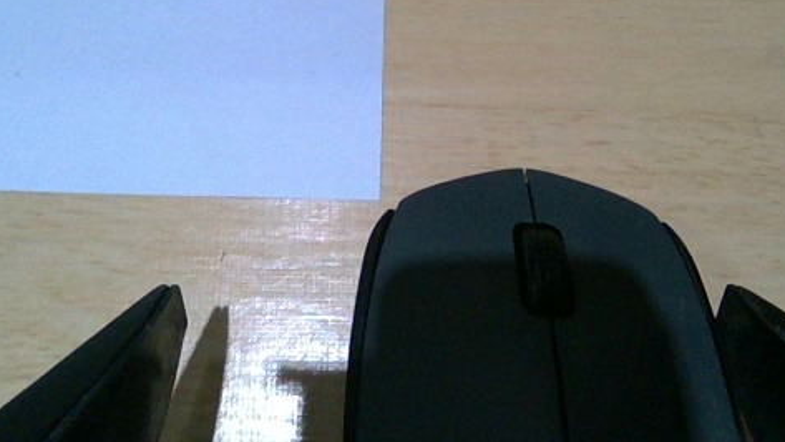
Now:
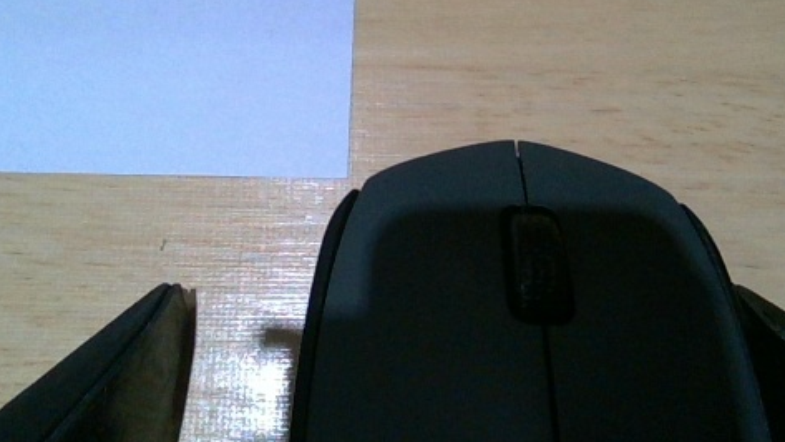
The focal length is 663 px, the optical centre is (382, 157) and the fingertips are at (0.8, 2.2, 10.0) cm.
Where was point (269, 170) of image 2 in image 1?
[312, 192]
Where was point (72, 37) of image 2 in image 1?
[140, 77]
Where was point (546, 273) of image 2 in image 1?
[552, 277]
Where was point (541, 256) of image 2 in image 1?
[548, 263]
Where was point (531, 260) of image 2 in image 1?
[540, 265]
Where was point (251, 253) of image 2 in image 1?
[299, 263]
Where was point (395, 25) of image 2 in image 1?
[419, 69]
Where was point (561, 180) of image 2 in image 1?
[562, 203]
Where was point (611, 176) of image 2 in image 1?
[605, 201]
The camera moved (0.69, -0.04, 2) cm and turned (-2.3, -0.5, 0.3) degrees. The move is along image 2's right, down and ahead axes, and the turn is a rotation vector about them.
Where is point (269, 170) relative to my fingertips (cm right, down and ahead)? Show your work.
Same point in image 1: (312, 192)
Lens distortion: small
With the camera's turn undone = (312, 192) rotated by (2.3, 0.5, -0.3) degrees = (318, 166)
Disparity in x = 318 - 269 = 49 px
Pixels from centre = 318 - 382 = -64 px
Depth = (focal length · move right - pixels from centre · move ahead) / disparity = (663 · 0.69 - (-64) · 2) / 49 = (457.47 - (-128)) / 49 = 585.47 / 49 = 11.9 cm
Right of the camera = (x - centre x) · depth / focal length = (269 - 382) · 11.9 / 663 = -2.0 cm
Down from the camera = (y - centre y) · depth / focal length = (170 - 157) · 11.9 / 663 = 0.2 cm
Offset = (right, down, depth) - fingertips = (-2.0, 0.2, 11.9) - (0.8, 2.2, 10.0) = (-2.8, -2.0, 1.9) cm
Between the fingers? no
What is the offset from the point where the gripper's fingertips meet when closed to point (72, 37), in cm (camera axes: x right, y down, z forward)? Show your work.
Same point in image 1: (140, 77)
Lens distortion: small
With the camera's turn undone = (140, 77) rotated by (2.3, 0.5, -0.3) degrees = (145, 51)
Disparity in x = 145 - 72 = 73 px
Pixels from centre = 145 - 382 = -237 px
Depth = (focal length · move right - pixels from centre · move ahead) / disparity = (663 · 0.69 - (-237) · 2) / 73 = (457.47 - (-474)) / 73 = 931.47 / 73 = 12.8 cm
Right of the camera = (x - centre x) · depth / focal length = (72 - 382) · 12.8 / 663 = -6.0 cm
Down from the camera = (y - centre y) · depth / focal length = (37 - 157) · 12.8 / 663 = -2.3 cm
Offset = (right, down, depth) - fingertips = (-6.0, -2.3, 12.8) - (0.8, 2.2, 10.0) = (-6.8, -4.5, 2.8) cm
Between the fingers? no
